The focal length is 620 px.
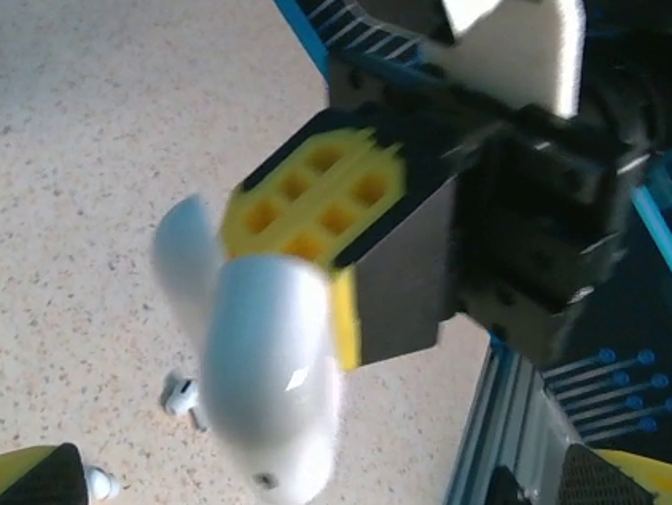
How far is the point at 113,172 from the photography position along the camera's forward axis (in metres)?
0.394

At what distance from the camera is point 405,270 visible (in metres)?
0.157

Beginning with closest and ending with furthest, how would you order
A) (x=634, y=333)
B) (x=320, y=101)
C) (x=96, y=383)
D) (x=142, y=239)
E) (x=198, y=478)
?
(x=96, y=383) < (x=198, y=478) < (x=142, y=239) < (x=320, y=101) < (x=634, y=333)

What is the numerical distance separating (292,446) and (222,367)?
19 millimetres

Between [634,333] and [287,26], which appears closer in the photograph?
[287,26]

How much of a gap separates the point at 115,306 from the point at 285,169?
22.2 centimetres

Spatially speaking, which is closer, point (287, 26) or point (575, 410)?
point (287, 26)

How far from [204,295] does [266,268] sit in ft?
0.063

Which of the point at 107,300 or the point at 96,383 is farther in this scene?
the point at 107,300

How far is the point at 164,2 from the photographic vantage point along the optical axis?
510 mm

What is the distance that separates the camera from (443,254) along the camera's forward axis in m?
0.164

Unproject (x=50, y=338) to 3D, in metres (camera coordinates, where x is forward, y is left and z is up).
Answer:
(0.315, 0.148, -0.045)

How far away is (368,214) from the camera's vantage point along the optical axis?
0.152m

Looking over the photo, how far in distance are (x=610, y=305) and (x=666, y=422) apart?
177 mm

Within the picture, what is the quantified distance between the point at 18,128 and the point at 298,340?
0.314 metres

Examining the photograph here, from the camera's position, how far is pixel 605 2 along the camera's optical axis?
199mm

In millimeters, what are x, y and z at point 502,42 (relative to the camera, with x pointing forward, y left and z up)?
(161, -43, 54)

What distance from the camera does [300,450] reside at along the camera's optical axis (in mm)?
110

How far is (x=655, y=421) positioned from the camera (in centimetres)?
78.1

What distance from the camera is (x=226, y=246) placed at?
163 mm

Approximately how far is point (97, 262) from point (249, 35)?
1.058ft

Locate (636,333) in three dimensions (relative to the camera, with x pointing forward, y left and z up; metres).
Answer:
(0.744, -0.356, -0.096)

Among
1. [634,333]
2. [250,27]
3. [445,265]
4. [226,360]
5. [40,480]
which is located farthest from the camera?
[634,333]
